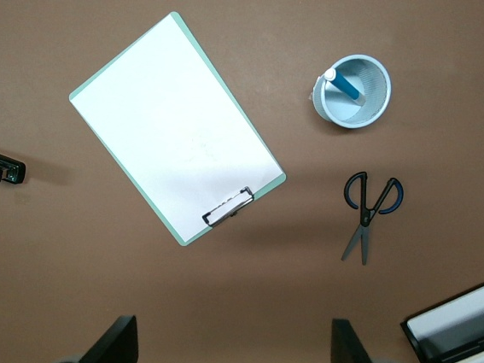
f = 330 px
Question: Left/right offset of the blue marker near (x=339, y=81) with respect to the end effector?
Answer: Right: 12.1 cm

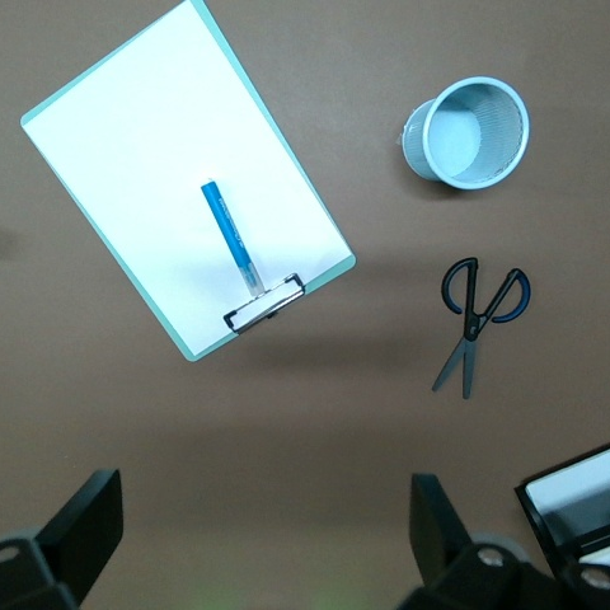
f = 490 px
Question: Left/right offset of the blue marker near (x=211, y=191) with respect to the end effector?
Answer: Left: 7.9 cm

